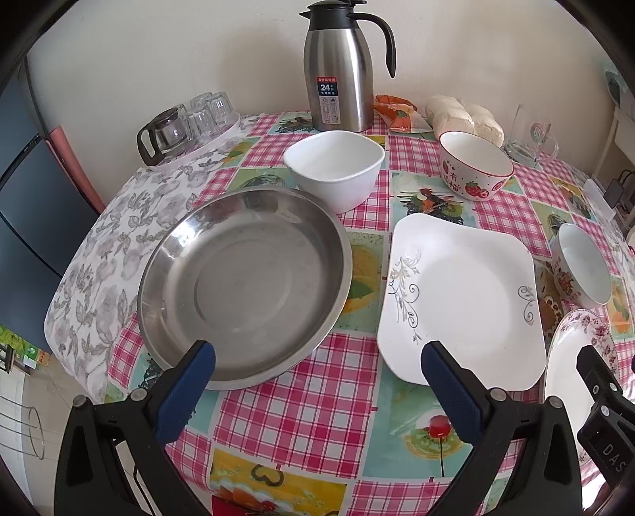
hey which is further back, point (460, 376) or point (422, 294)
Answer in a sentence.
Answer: Ranking point (460, 376) and point (422, 294) by depth, the farther comes out as point (422, 294).
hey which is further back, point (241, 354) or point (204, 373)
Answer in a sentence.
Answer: Ranking point (241, 354) and point (204, 373) by depth, the farther comes out as point (241, 354).
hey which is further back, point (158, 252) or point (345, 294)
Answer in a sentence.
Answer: Ranking point (158, 252) and point (345, 294) by depth, the farther comes out as point (158, 252).
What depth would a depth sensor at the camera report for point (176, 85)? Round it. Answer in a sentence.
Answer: The estimated depth of point (176, 85) from the camera is 47 cm.
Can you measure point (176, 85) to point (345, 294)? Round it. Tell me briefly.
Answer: Straight-line distance, point (176, 85) to point (345, 294): 78 cm.
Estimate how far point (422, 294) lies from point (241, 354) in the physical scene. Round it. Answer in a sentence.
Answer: The segment joining point (241, 354) and point (422, 294) has a length of 18 cm.
